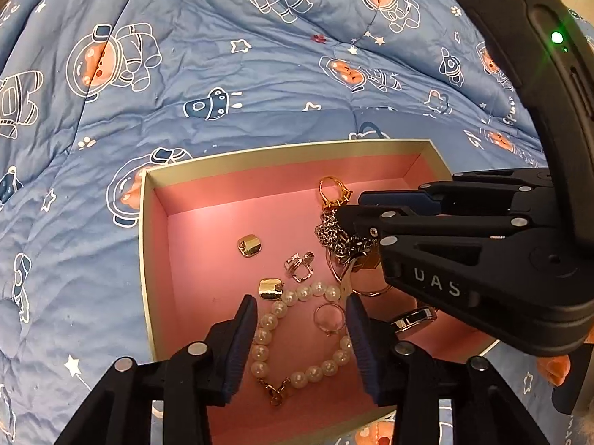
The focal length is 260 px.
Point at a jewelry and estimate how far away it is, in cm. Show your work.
Location: (295, 261)
Edges: (289, 275), (314, 256)
Apparent size = sqrt((314 - 289)^2 + (275 - 256)^2) = 31 px
Real size: about 1.9 cm
Distance = focal length * real size / apparent size = 260 * 1.9 / 31 = 15.9 cm
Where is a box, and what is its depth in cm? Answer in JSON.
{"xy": [198, 204], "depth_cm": 16.2}
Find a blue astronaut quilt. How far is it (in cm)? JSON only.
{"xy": [126, 61], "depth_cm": 16.8}
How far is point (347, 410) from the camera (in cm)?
12.2
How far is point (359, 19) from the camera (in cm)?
25.2
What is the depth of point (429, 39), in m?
0.27
